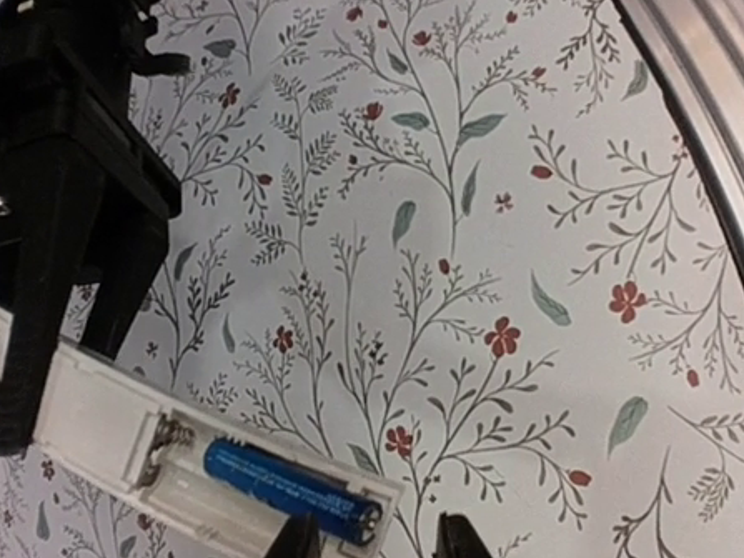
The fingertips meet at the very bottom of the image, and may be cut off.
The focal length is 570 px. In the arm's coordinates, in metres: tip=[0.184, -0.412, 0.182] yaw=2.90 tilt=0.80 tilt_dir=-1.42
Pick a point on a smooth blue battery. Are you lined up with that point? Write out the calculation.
Smooth blue battery: at (293, 490)
Where the gripper would land, going straight down: (516, 461)
Offset right in the picture ≈ -0.023 m
Offset up in the picture ≈ 0.007 m, after correcting for the viewing angle (in raw pixels, the point is below the landing spot)
Picture right, in the arm's axes = (cos(yaw), sin(yaw)) = (cos(2.90), sin(2.90)) = (-0.971, 0.239)
Picture up, in the arm's axes = (-sin(yaw), cos(yaw)) = (-0.239, -0.971)
Move = offset right * picture right + offset up * picture up = -0.023 * (-0.971, 0.239) + 0.007 * (-0.239, -0.971) = (0.021, -0.012) m
Target = tip + move = (0.184, -0.412) + (0.021, -0.012) = (0.205, -0.424) m
Length of the move = sqrt(0.021^2 + (-0.012)^2) = 0.024 m
Lined up (within 0.02 m)? 0.024 >= 0.02, so no
